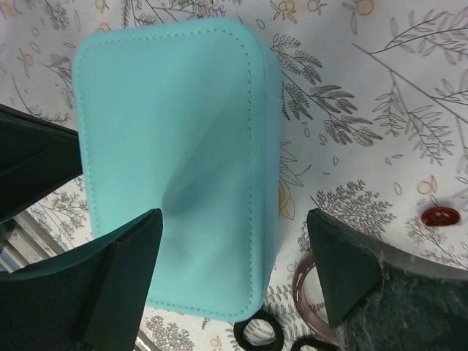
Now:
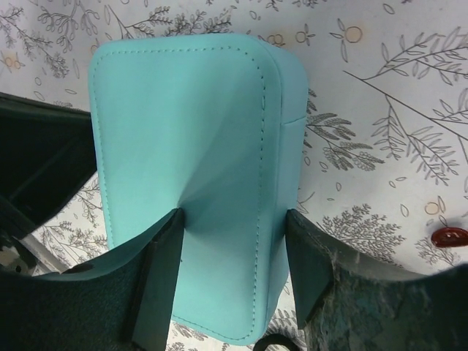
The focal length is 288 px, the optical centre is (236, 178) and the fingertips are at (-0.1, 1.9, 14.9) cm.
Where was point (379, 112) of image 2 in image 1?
[383, 87]
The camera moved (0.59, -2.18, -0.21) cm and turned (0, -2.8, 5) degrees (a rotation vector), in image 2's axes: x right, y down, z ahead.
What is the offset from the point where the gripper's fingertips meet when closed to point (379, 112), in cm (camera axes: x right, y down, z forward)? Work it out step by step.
In image 1: (383, 87)
Lens distortion: small
With the camera's turn undone = (383, 87) rotated by (0, 2.8, -5) degrees = (392, 71)
Parallax in y = 71 − 112 = -41 px
Pixels from centre = 71 − 178 = -107 px
Depth = (focal length × move down − pixels from centre × move ahead) ÷ parallax = (288 × (-2.18) − (-107) × (-0.21)) ÷ (-41) = (-627.84 − 22.47) ÷ (-41) = -650.31 ÷ (-41) = 15.9 cm
Right of the camera = (x − centre x) × depth ÷ focal length = (379 − 236) × 15.9 ÷ 288 = 7.9 cm
Down from the camera = (y − centre y) × depth ÷ focal length = (112 − 178) × 15.9 ÷ 288 = -3.6 cm
Offset = (right, down, depth) − fingertips = (7.9, -3.6, 15.9) − (-0.1, 1.9, 14.9) = (8.0, -5.5, 1.0) cm
Is that point where the fingertips would close? no
